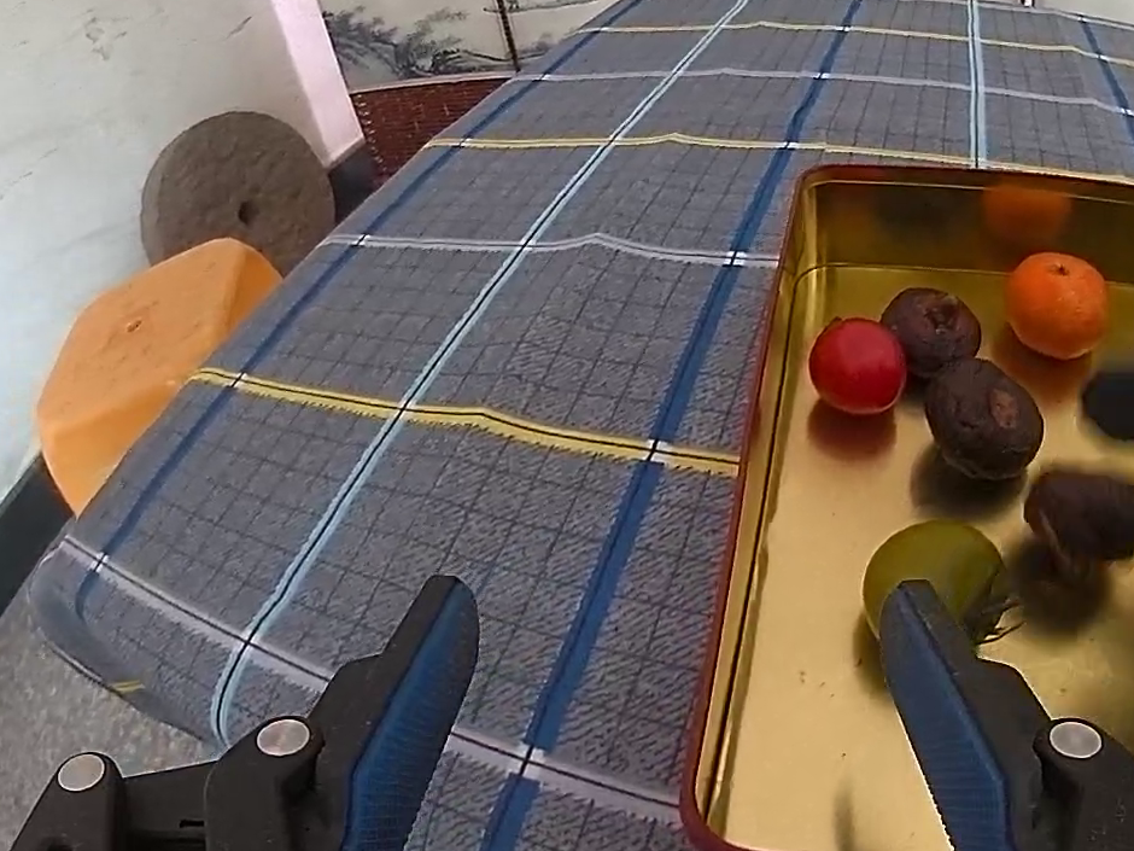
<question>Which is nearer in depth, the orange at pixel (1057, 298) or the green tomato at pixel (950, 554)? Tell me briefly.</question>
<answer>The green tomato is closest.</answer>
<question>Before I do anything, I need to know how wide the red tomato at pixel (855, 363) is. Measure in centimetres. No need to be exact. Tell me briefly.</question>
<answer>Probably around 3 cm.</answer>
